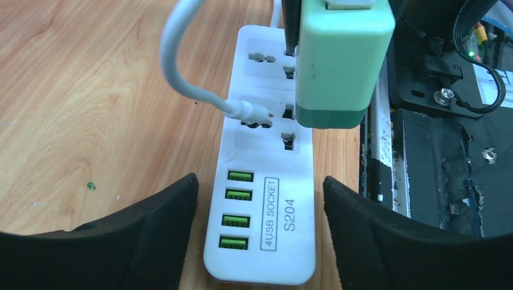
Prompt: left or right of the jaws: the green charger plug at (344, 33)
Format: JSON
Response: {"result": "right"}

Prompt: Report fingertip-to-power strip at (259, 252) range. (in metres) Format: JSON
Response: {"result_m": 0.046}

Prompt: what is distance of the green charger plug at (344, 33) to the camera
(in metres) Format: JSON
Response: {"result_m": 0.070}

